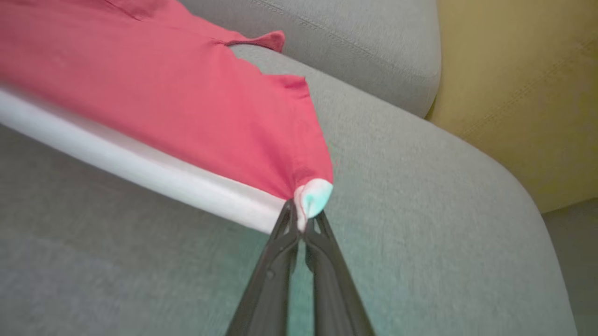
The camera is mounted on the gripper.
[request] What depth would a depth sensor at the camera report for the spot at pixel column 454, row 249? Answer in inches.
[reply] approx. 7.2in
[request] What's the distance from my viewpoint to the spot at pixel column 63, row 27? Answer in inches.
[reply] approx. 6.3in
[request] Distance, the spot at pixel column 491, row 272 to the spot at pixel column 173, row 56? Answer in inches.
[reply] approx. 12.2in
